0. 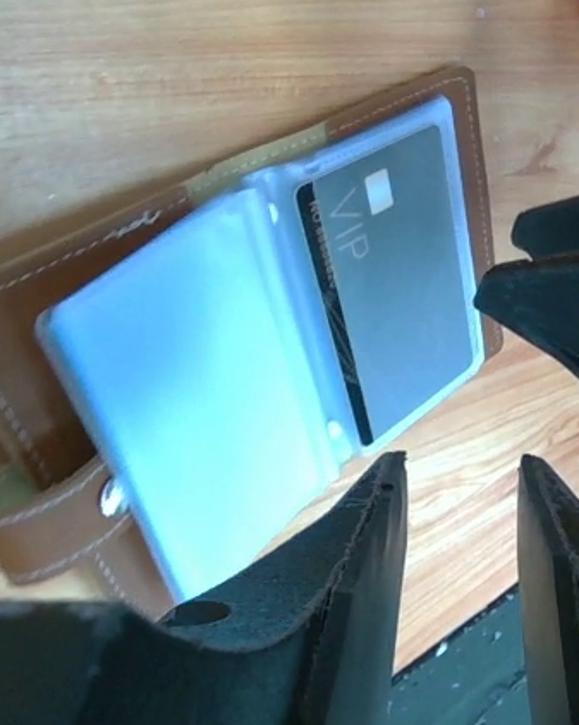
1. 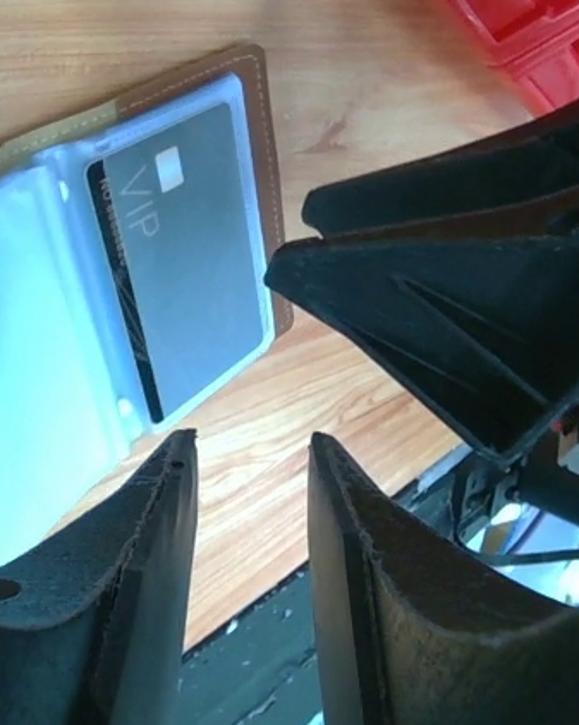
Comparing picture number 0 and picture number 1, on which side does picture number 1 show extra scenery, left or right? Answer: Right
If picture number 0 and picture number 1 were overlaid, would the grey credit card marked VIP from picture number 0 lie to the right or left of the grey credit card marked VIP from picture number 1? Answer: Right
